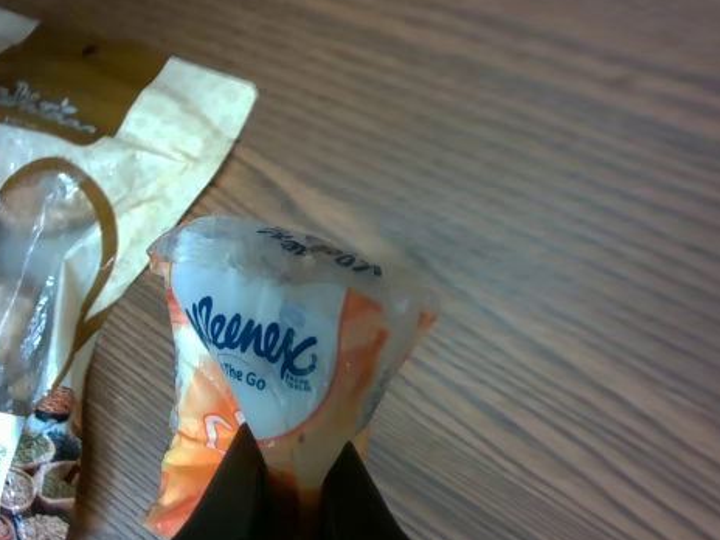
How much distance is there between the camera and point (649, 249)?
202mm

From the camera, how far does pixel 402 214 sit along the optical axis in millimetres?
206

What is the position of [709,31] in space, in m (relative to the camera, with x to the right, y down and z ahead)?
(0.135, -0.093, 0.211)

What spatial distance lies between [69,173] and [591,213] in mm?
201

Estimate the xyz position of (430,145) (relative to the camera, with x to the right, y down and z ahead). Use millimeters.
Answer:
(28, -51, 209)

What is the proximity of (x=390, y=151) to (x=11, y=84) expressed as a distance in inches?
6.42

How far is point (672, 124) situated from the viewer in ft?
0.680

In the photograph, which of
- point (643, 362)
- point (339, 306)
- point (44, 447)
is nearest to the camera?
point (339, 306)

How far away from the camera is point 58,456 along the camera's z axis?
178mm

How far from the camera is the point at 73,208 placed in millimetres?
183

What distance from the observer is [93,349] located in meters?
0.203

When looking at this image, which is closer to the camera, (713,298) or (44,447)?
(44,447)

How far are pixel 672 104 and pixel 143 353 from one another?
23.3 centimetres

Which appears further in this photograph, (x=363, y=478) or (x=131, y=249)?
(x=131, y=249)

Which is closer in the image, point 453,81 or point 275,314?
point 275,314

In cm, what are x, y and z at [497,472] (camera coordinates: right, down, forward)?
(5.0, 7.6, 19.5)

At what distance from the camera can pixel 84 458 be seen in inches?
7.78

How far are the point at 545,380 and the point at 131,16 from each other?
236mm

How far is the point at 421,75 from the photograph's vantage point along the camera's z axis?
21.2 cm

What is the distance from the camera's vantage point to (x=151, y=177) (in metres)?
0.190

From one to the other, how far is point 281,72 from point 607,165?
13.7cm

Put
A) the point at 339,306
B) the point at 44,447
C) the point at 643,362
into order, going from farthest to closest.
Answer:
the point at 643,362 → the point at 44,447 → the point at 339,306

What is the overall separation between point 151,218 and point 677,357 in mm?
206
